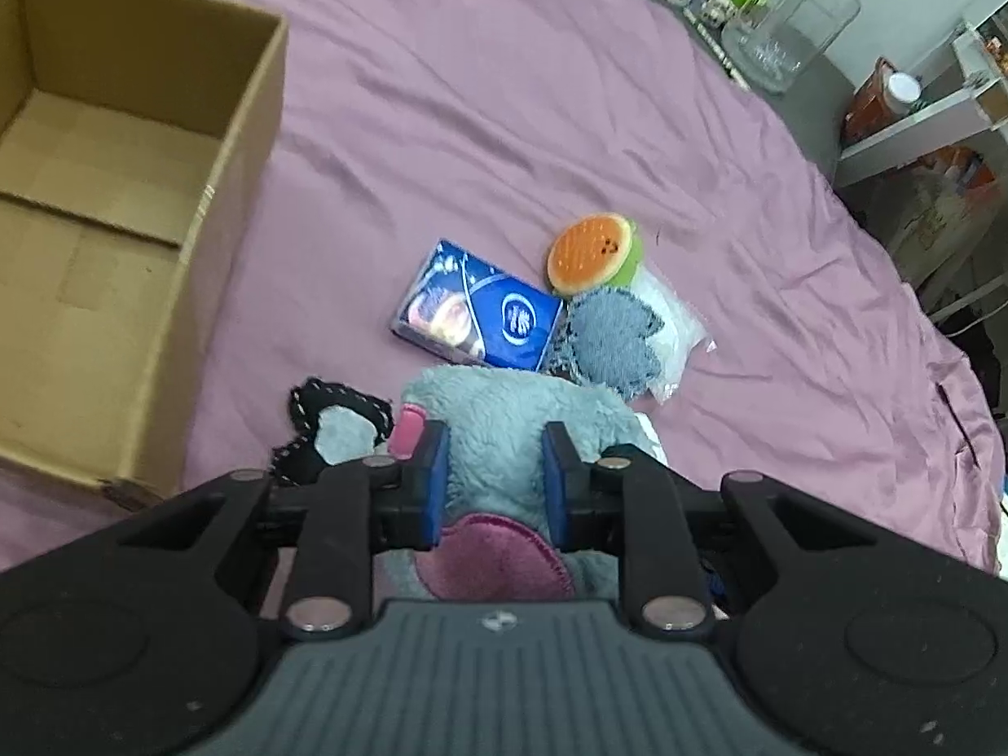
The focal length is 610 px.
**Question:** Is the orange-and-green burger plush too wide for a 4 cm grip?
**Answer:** yes

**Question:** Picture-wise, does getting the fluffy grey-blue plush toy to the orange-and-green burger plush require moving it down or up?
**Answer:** up

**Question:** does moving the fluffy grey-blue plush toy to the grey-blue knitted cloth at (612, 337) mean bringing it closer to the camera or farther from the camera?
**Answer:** farther

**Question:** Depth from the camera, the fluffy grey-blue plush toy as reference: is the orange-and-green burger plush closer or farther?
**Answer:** farther

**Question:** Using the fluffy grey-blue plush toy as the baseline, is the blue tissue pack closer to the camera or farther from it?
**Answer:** farther

